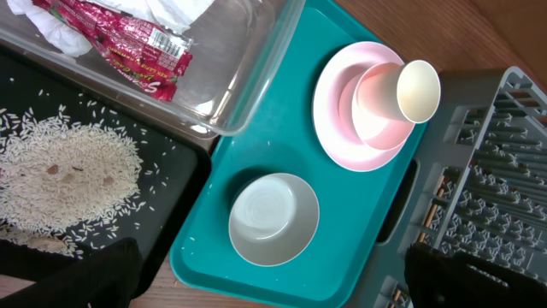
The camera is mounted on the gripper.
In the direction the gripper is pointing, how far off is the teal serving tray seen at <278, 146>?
27.5cm forward.
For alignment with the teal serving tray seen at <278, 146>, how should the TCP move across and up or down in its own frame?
It's 0.5cm to the right and 8.5cm down.
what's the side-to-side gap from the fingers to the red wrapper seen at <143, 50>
12.2cm to the left, approximately.
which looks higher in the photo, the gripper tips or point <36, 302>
The gripper tips are higher in the photo.
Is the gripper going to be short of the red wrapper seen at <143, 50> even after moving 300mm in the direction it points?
No
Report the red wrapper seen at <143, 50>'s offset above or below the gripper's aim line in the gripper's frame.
It's 4.6cm up in the gripper's frame.
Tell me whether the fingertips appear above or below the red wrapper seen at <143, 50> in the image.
The fingertips appear below the red wrapper seen at <143, 50> in the image.
